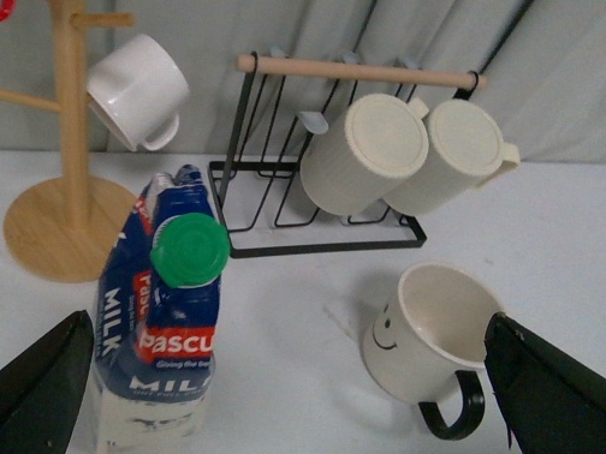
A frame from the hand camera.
Find the distance between the cup at pixel (136, 87) and the camera.
=> 35.7cm.
The cup at pixel (136, 87), left or right of the fingertips, and how much?
=> Left by 8.3cm.
